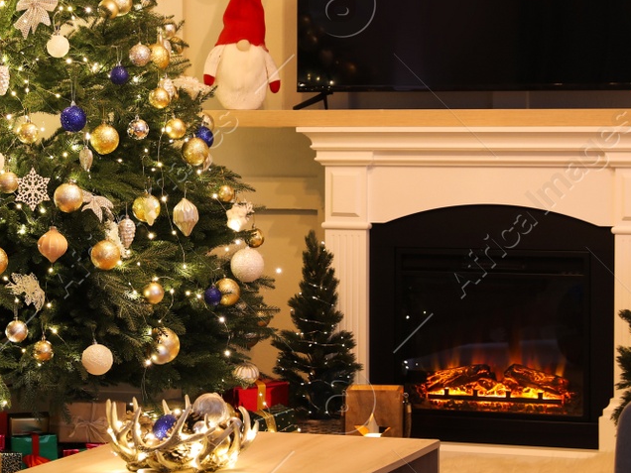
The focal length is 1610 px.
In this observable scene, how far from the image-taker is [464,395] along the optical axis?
19.5 feet

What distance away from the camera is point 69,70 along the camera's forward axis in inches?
189

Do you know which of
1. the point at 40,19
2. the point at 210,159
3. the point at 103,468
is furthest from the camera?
the point at 210,159

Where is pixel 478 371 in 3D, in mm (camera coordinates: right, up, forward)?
(590, -492, 5976)

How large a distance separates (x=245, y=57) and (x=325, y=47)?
0.30 m

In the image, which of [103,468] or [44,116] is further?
[44,116]

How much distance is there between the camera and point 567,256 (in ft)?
19.1

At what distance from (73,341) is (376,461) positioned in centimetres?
163

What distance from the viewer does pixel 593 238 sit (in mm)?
5778

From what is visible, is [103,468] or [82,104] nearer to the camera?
[103,468]

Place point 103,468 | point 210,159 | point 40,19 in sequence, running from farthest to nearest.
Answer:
point 210,159
point 40,19
point 103,468

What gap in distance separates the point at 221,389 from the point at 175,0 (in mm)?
1794

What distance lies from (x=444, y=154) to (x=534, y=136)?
327 millimetres

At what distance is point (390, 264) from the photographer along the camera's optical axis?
5933 mm

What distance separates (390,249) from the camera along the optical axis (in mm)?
5932

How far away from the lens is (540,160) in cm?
575

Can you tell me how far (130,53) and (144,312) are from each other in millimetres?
826

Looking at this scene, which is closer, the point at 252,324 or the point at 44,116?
the point at 252,324

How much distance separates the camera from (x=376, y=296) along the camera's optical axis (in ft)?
19.5

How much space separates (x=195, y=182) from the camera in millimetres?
4990

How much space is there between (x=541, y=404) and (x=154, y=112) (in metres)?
1.87

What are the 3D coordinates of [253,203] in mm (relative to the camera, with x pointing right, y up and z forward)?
(-240, 127, 6227)

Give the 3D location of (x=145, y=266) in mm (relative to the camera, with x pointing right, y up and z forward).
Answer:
(-504, -89, 4750)
